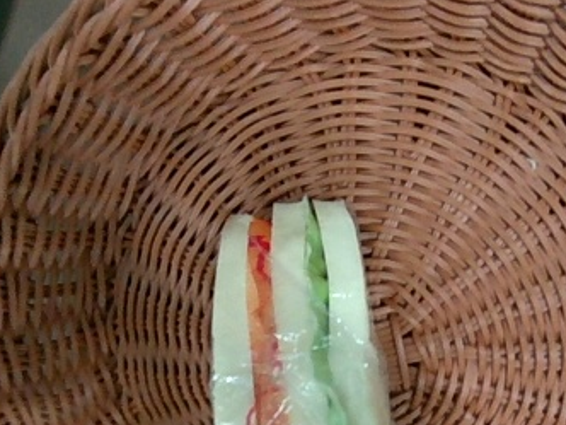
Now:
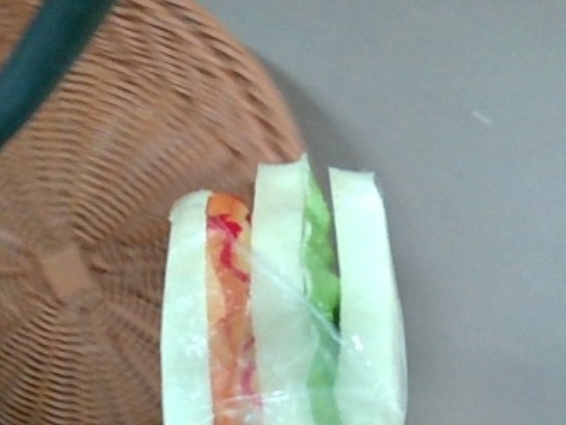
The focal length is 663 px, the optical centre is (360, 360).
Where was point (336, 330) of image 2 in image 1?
moved
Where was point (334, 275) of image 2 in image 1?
moved
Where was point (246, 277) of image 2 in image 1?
moved
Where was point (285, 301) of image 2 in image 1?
moved
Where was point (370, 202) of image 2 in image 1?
moved
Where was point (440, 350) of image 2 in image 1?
out of view
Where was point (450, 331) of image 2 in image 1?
out of view
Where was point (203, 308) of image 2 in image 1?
moved
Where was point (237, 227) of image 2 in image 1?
moved
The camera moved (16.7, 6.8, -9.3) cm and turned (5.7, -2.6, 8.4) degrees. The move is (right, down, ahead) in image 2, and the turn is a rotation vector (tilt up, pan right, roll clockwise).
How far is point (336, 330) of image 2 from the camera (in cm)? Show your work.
In image 1: it moved, so can't triangulate
Depth by eye ≈ 10.8 cm
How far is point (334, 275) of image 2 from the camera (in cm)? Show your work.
In image 1: it moved, so can't triangulate
Depth by eye ≈ 11.2 cm
